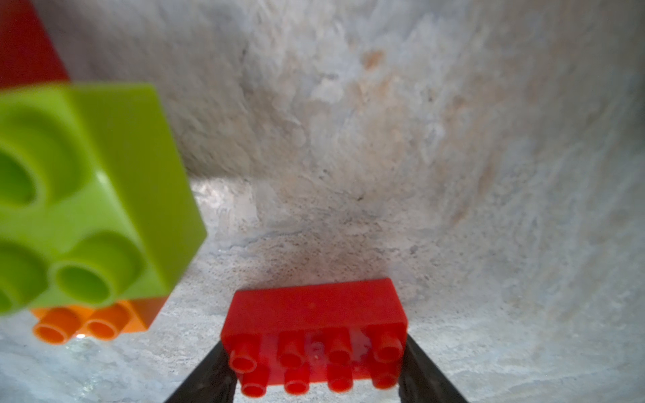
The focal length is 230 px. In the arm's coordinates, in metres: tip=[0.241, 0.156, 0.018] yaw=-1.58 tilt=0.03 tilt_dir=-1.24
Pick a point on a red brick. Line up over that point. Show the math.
Red brick: pixel (314, 306)
Where the gripper would land: (314, 342)
Error right in the picture: about 0.000 m
Error up in the picture: about 0.024 m
Picture right, in the arm's axes = (cos(yaw), sin(yaw)) = (cos(-1.58), sin(-1.58)) = (-0.009, -1.000)
Picture up, in the arm's axes = (-sin(yaw), cos(yaw)) = (1.000, -0.009)
Move = error right * picture right + error up * picture up = 0.000 * (-0.009, -1.000) + 0.024 * (1.000, -0.009) = (0.024, 0.000) m
Goal = tip + move = (0.241, 0.156) + (0.024, 0.000) = (0.265, 0.156) m
Length of the move = sqrt(0.024^2 + 0.000^2) = 0.024 m
Already lined up (within 0.02 m)? 0.024 >= 0.02, so no
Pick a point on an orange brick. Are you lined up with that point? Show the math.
Orange brick: pixel (91, 322)
Where the gripper would land: (314, 342)
Error right in the picture: about -0.066 m
Error up in the picture: about 0.031 m
Picture right, in the arm's axes = (cos(yaw), sin(yaw)) = (cos(-1.58), sin(-1.58)) = (-0.009, -1.000)
Picture up, in the arm's axes = (-sin(yaw), cos(yaw)) = (1.000, -0.009)
Move = error right * picture right + error up * picture up = -0.066 * (-0.009, -1.000) + 0.031 * (1.000, -0.009) = (0.032, 0.066) m
Goal = tip + move = (0.241, 0.156) + (0.032, 0.066) = (0.273, 0.222) m
Length of the move = sqrt(0.032^2 + 0.066^2) = 0.073 m
Lined up (within 0.02 m)? 0.073 >= 0.02, so no
